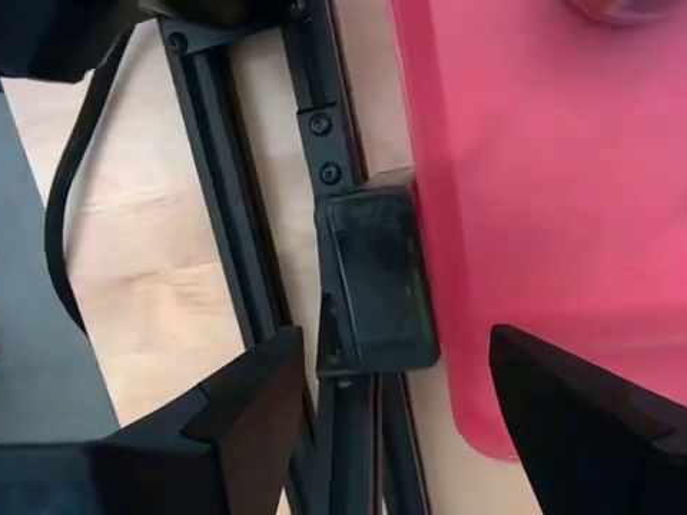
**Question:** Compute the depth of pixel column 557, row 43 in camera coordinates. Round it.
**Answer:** approximately 18 cm

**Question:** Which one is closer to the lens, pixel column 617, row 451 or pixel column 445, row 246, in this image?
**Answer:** pixel column 617, row 451

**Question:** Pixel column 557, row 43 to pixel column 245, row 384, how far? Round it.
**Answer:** approximately 18 cm

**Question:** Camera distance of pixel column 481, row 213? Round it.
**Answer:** approximately 21 cm

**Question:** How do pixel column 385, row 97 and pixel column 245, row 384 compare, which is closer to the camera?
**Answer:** pixel column 245, row 384

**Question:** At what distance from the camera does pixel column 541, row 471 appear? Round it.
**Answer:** approximately 8 cm

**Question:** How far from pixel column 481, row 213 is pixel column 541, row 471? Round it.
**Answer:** approximately 14 cm

